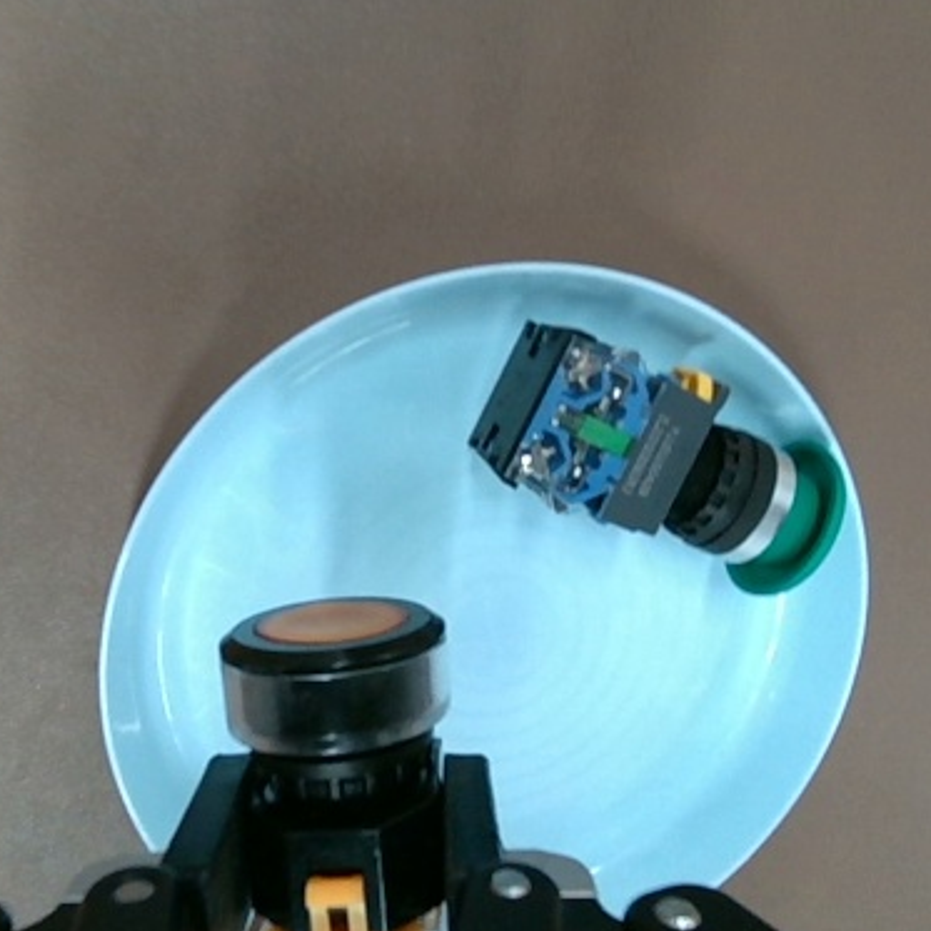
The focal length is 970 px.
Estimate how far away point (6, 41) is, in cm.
18.8
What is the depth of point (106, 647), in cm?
20.5
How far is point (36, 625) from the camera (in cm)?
22.0
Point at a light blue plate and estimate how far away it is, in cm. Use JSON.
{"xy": [655, 710], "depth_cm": 25.8}
